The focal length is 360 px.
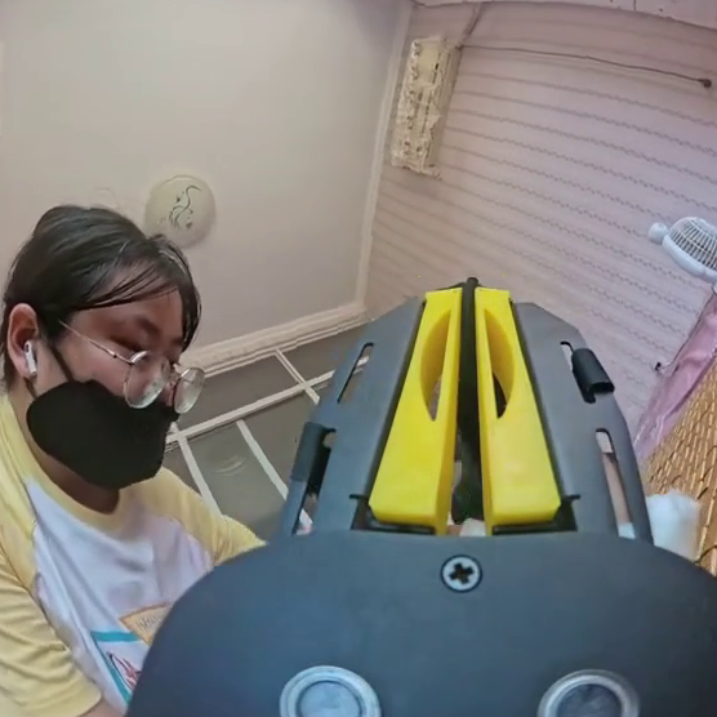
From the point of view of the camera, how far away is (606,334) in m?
1.763

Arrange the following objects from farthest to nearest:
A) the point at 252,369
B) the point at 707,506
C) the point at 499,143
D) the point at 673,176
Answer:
the point at 252,369, the point at 499,143, the point at 673,176, the point at 707,506

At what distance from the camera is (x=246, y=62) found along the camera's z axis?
182.5 centimetres

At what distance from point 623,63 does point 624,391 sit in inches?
74.76

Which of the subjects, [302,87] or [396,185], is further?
[396,185]

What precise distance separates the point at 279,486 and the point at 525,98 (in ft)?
9.202

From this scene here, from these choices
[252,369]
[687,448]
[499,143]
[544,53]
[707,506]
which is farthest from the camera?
[252,369]

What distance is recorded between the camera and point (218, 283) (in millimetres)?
2682

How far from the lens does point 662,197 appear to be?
4.002 feet

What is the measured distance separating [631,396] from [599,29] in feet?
7.189

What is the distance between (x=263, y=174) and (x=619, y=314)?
2.526 m

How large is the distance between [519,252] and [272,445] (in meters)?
2.084

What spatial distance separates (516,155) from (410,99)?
874mm

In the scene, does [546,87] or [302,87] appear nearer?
[546,87]

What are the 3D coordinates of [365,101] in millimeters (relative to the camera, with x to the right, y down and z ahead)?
(-54, -1962, 2368)

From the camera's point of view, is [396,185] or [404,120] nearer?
[404,120]

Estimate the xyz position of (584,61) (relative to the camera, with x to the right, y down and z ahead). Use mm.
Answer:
(1128, -1584, 1216)

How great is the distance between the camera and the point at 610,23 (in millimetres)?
1002

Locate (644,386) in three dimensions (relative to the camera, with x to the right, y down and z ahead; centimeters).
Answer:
(162.5, 23.5, 166.6)

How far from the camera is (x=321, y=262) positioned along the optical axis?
3077 millimetres

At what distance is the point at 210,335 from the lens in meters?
2.908

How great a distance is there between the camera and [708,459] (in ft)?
0.972

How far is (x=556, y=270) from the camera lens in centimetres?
188.1
